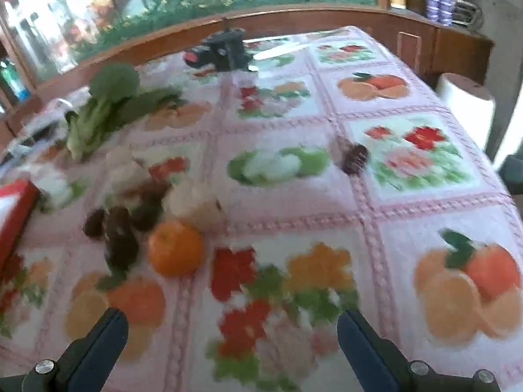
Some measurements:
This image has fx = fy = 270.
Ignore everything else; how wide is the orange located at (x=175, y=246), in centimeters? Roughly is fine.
roughly 4 cm
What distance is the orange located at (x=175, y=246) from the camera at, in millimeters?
Estimated at 159 mm.
